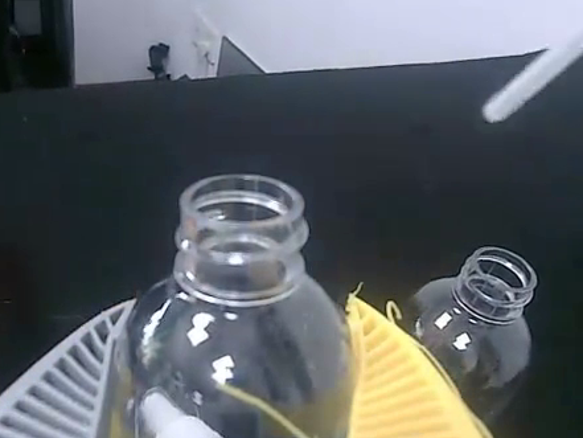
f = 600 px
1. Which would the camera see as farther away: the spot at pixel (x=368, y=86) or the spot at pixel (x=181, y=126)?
the spot at pixel (x=368, y=86)
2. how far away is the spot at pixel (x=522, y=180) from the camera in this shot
about 51.4 centimetres
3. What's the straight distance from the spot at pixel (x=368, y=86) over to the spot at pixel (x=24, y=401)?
about 58.3 centimetres
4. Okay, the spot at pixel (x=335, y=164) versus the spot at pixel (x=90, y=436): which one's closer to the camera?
the spot at pixel (x=90, y=436)
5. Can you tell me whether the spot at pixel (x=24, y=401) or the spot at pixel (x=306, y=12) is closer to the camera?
the spot at pixel (x=24, y=401)
